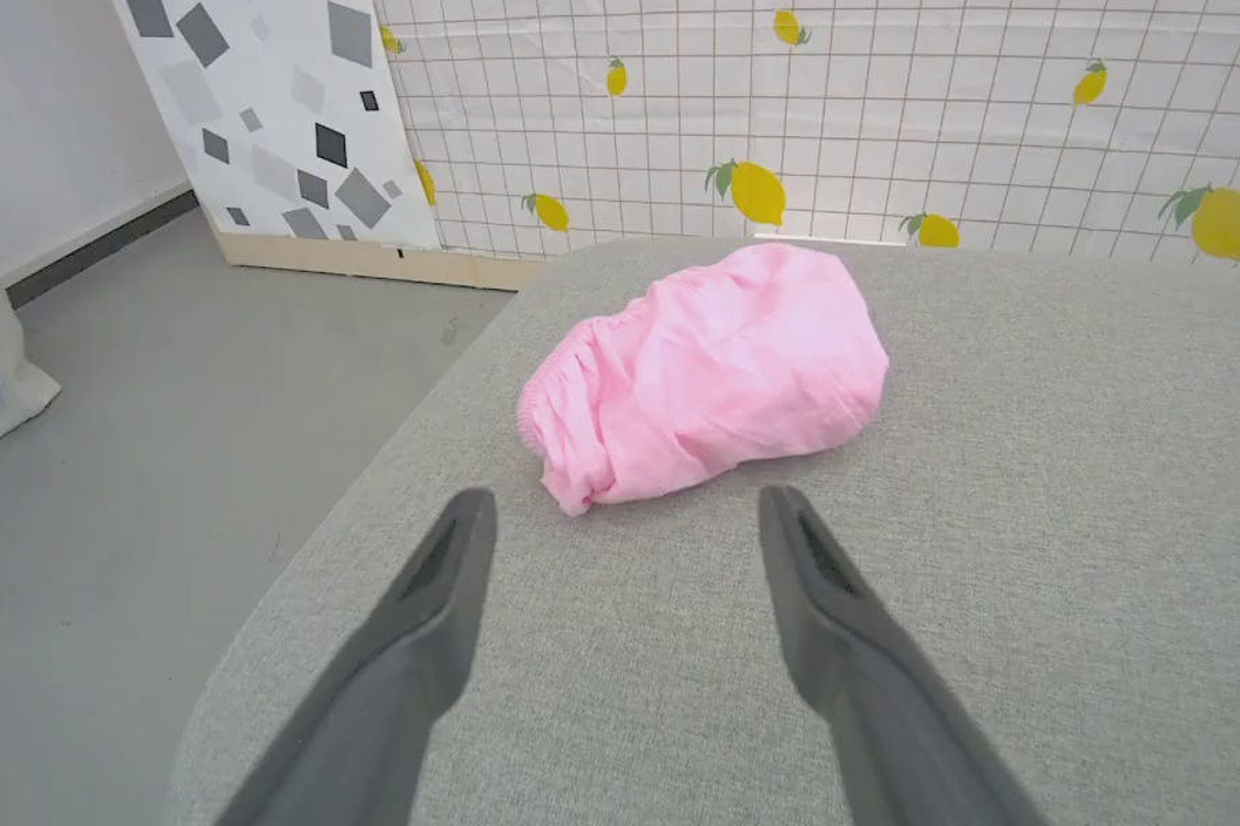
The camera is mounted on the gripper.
Between the garment @ (696, 384) and the grid-patterned cloth @ (905, 116), the one that lies farther from the camera is the grid-patterned cloth.
Measured across, the garment @ (696, 384) comes to 95 mm.
At full length, the garment @ (696, 384) measures close to 161 mm.
